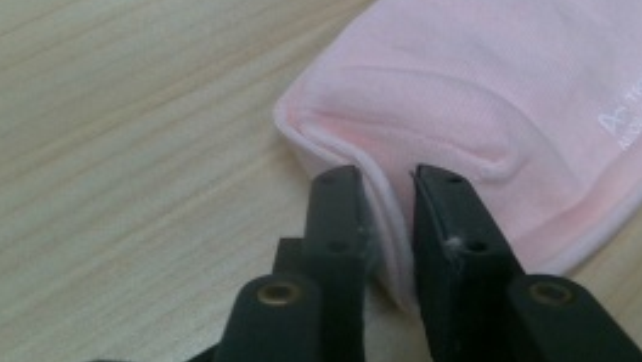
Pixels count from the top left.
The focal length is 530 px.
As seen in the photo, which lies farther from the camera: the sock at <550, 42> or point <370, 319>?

the sock at <550, 42>

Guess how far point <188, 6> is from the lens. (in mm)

Roughly 141 millimeters from the viewpoint.

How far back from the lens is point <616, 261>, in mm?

Somewhere near 117 millimeters.

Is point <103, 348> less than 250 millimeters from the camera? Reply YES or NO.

YES.

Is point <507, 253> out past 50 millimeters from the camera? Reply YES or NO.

YES.

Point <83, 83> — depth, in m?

The camera is 0.129 meters from point <83, 83>.

